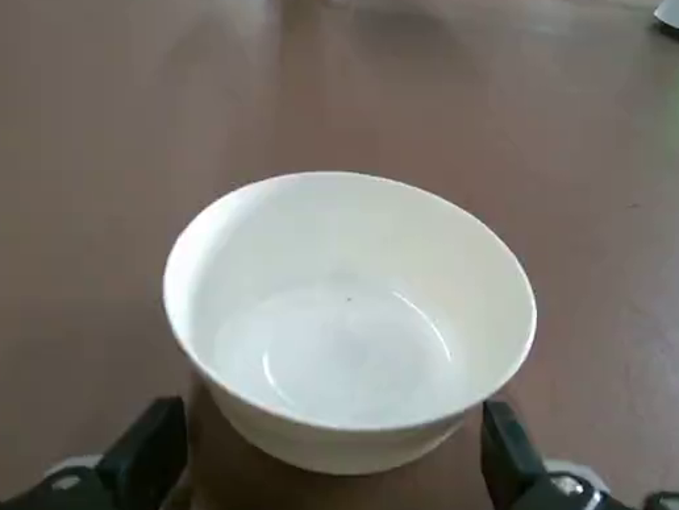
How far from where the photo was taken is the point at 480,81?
45.0cm

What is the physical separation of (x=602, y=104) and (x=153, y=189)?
39.1 cm

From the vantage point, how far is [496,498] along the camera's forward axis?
121 mm

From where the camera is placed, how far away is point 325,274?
20.6 cm

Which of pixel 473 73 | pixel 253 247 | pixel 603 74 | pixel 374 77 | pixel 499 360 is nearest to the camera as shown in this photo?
pixel 499 360

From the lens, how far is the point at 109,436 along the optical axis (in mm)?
168

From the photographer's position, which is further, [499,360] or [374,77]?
[374,77]

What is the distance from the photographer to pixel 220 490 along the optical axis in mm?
159

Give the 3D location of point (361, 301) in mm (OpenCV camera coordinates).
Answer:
(9, 18, 204)

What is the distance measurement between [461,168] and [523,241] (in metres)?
0.075

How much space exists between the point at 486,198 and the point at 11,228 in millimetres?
247

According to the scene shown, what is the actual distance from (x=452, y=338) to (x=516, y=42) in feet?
1.580

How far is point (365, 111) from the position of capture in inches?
14.69

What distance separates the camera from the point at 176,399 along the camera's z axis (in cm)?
14.1

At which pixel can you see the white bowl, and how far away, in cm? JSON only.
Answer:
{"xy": [345, 314], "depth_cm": 20.0}

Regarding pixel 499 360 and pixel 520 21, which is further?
pixel 520 21

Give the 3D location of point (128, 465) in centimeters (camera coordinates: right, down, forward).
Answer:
(-4.5, 4.5, 11.1)

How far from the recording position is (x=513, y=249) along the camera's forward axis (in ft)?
0.882
